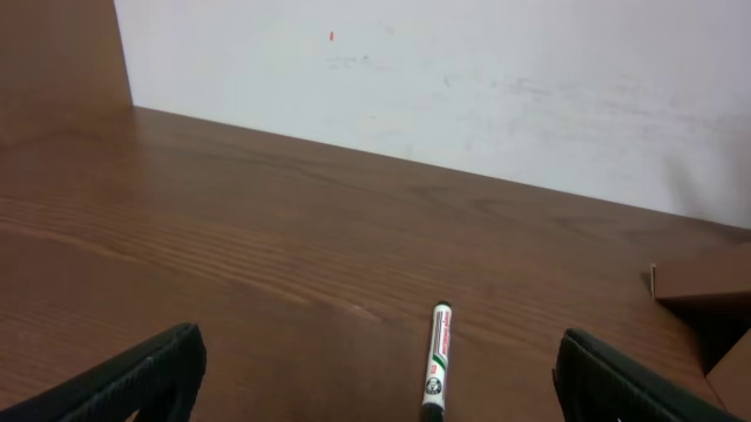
How far must the arm move sideways so the gripper is aligned with the black marker?
Right by 3.8 cm.
Estimate the vertical offset, in the gripper's own frame, from the end-effector axis to the black marker.
Down by 15.1 cm.
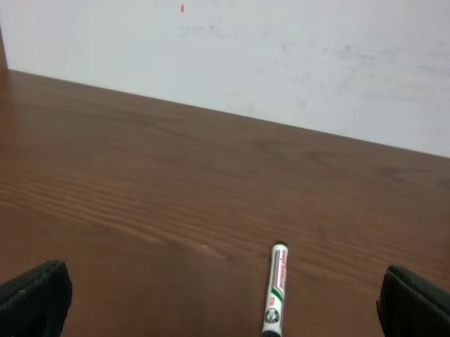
How far must the arm move sideways so the gripper is aligned with the black marker?
Right by 3.8 cm.
Estimate the vertical offset, in the gripper's own frame, from the end-effector axis to the black marker.
Down by 15.1 cm.
